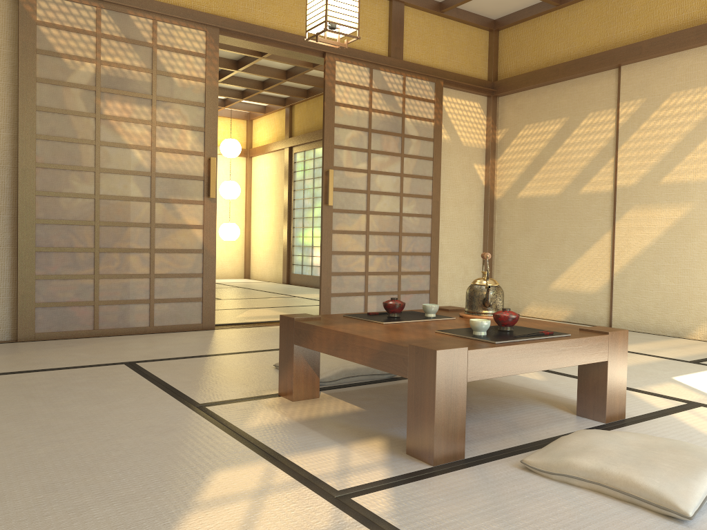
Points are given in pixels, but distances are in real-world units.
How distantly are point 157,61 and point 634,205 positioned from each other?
154 inches

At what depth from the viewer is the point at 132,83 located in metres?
4.24

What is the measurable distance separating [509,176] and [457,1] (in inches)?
68.9

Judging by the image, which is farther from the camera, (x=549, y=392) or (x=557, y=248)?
(x=557, y=248)

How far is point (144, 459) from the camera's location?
1.83m

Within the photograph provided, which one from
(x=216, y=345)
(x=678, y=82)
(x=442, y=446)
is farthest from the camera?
(x=678, y=82)

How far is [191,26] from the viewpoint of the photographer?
4.45 meters

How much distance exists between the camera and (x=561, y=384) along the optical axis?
298cm

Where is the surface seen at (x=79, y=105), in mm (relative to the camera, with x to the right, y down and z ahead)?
(-1817, -1054, 4054)

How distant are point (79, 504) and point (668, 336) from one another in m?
4.50

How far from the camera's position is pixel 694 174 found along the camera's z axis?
15.4ft

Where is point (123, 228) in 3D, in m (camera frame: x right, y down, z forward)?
(-1.59, -0.25, 4.25)

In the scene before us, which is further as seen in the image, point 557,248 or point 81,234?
point 557,248

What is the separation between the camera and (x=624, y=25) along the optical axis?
16.9 ft

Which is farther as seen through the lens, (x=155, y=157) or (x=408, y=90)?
(x=408, y=90)

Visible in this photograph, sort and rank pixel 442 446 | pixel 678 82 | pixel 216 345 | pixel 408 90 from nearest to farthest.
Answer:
1. pixel 442 446
2. pixel 216 345
3. pixel 678 82
4. pixel 408 90

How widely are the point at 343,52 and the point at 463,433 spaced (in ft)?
13.5

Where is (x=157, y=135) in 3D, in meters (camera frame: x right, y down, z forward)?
(-1.40, -0.92, 4.35)

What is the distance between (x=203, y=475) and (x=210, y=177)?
10.3ft

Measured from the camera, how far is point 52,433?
207 centimetres

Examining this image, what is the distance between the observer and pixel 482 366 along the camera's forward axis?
1.93m

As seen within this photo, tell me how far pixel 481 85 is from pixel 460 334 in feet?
15.1

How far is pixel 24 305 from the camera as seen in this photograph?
12.8 feet
